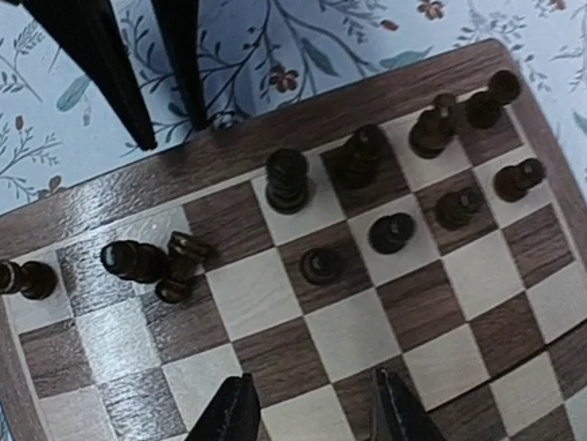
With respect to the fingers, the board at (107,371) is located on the left.
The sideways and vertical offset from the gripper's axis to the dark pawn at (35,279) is 11.1 centimeters left and 2.6 centimeters down.
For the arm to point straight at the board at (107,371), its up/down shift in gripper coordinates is 6.1 centimeters down.
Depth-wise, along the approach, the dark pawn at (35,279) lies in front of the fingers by 6.3 centimeters.
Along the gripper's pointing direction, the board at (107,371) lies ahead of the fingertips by 4.8 centimeters.
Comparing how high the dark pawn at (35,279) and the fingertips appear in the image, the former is higher.
